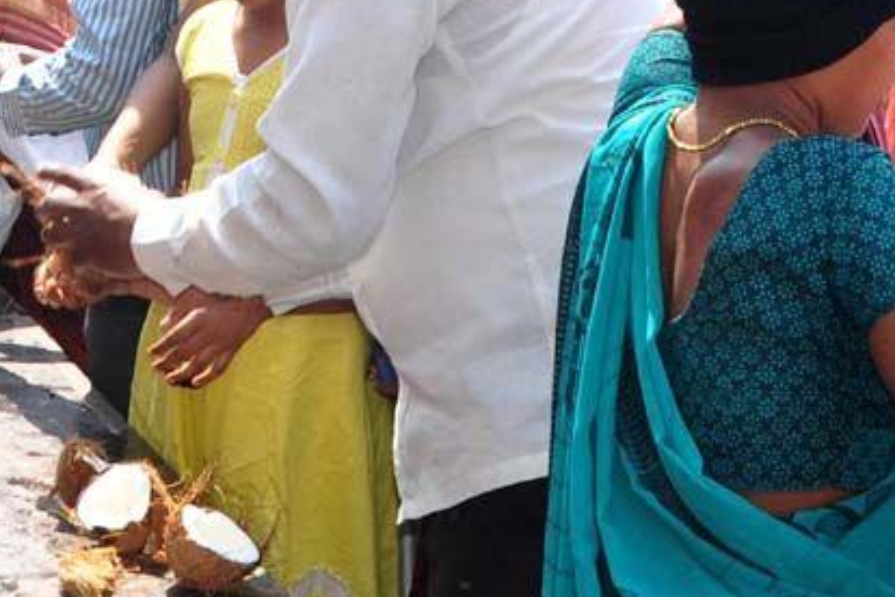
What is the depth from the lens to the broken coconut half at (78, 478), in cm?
278.3
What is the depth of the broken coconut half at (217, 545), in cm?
246.6
